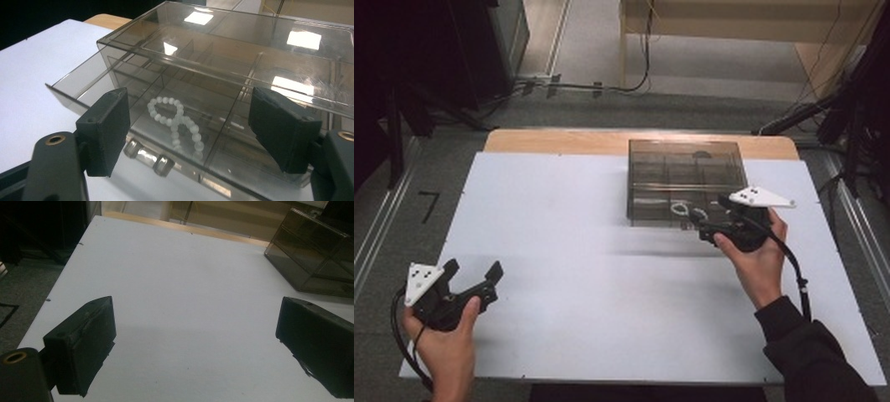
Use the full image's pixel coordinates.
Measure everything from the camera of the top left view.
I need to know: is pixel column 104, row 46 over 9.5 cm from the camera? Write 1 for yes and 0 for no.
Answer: 1
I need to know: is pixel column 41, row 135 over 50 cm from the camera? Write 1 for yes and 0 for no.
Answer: 0
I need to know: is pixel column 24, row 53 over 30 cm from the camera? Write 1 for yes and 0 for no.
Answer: 1
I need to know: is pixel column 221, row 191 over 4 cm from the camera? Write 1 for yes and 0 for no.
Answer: 1
